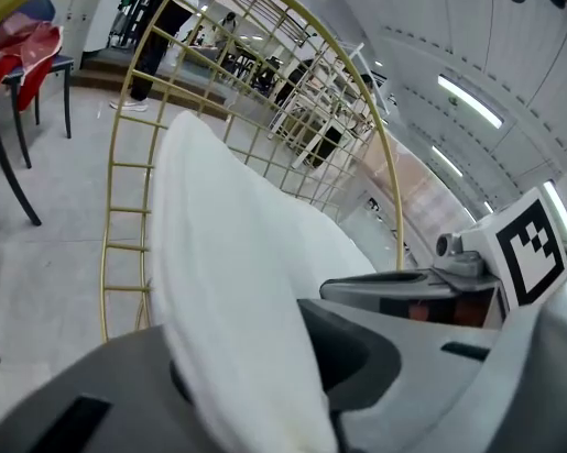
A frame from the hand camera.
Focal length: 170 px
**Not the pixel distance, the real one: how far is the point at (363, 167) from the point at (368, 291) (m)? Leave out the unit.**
0.717

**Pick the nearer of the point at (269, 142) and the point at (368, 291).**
point at (368, 291)

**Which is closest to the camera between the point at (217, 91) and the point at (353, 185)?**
point at (353, 185)

